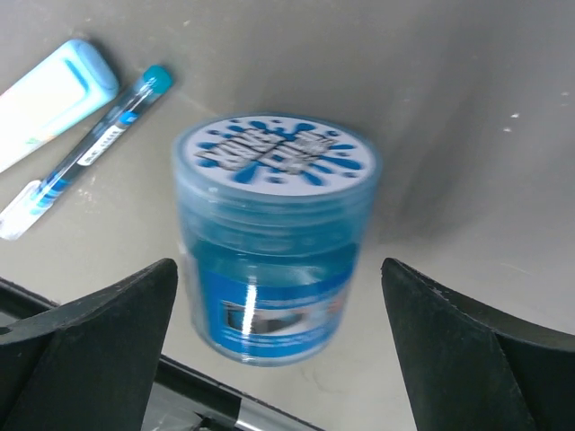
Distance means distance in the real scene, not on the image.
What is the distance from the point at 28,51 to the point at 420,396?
19.3cm

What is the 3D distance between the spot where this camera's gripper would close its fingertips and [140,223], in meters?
0.08

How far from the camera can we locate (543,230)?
0.474 ft

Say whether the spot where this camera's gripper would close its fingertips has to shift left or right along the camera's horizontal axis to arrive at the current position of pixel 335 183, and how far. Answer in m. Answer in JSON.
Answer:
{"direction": "right", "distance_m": 0.017}

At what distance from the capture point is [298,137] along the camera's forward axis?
12.1 cm

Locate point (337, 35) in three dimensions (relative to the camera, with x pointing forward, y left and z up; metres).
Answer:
(0.119, -0.017, 0.062)

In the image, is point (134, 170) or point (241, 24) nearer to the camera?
point (241, 24)

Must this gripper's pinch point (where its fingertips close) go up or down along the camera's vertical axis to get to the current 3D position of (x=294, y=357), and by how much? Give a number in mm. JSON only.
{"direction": "down", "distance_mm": 27}

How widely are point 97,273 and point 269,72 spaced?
0.529 feet

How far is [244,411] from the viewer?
27.2 centimetres

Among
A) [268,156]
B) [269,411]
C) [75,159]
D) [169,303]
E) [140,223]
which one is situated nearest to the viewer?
[268,156]

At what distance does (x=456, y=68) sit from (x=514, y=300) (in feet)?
0.38

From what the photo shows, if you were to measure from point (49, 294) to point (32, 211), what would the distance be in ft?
0.26

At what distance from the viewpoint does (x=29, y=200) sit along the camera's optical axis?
0.18m

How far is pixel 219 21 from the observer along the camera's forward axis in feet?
0.40

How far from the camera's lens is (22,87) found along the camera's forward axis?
0.440ft

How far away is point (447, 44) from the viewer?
115 mm

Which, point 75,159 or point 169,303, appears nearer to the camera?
point 169,303

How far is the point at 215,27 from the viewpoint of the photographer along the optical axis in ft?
0.41

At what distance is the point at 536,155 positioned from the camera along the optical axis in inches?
5.06

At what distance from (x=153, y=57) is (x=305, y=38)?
0.194 feet

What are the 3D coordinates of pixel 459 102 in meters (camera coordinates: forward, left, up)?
(0.124, -0.061, 0.041)

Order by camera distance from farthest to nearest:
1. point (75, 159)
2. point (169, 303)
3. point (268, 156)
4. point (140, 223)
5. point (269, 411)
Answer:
point (269, 411), point (140, 223), point (75, 159), point (169, 303), point (268, 156)

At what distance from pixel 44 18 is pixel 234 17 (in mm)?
75

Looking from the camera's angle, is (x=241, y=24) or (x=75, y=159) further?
(x=75, y=159)

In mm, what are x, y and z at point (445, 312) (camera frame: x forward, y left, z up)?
(90, -40, -24)

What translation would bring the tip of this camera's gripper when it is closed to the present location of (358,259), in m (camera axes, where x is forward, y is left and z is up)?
(0.021, -0.038, 0.000)
